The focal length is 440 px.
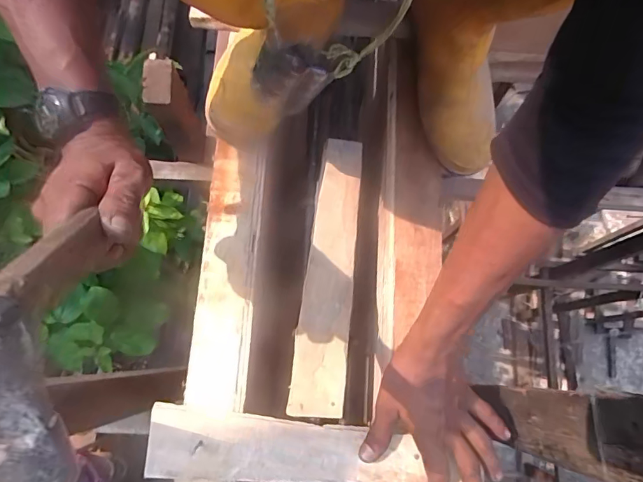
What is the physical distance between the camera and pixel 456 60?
0.491 meters

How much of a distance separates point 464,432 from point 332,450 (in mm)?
134

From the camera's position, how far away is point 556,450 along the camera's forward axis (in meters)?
0.401

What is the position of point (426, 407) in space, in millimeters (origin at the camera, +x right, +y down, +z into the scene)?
(100, 159, 414)

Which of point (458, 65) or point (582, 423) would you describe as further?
point (458, 65)

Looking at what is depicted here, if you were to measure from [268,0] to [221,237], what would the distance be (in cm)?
26.1

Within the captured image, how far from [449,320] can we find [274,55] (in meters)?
0.288

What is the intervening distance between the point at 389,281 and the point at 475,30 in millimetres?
282

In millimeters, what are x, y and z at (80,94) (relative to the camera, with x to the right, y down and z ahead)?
(-183, -111, 342)

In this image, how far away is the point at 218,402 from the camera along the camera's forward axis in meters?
0.470

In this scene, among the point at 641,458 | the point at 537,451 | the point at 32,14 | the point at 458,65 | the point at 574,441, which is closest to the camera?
the point at 641,458

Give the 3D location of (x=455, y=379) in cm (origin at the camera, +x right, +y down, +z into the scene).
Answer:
(13.2, 13.7, 42.9)

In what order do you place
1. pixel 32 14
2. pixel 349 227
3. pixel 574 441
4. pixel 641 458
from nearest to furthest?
pixel 641 458 < pixel 32 14 < pixel 574 441 < pixel 349 227

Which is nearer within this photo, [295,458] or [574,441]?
[574,441]

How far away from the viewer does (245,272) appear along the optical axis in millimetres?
510

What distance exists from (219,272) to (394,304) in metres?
0.204

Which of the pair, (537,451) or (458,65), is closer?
(537,451)

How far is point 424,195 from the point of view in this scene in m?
0.545

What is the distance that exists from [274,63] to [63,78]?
0.570 feet

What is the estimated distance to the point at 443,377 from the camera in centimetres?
41.6

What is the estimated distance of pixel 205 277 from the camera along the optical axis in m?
0.508

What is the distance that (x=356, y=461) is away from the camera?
0.446 metres

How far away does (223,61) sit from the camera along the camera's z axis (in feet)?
1.788
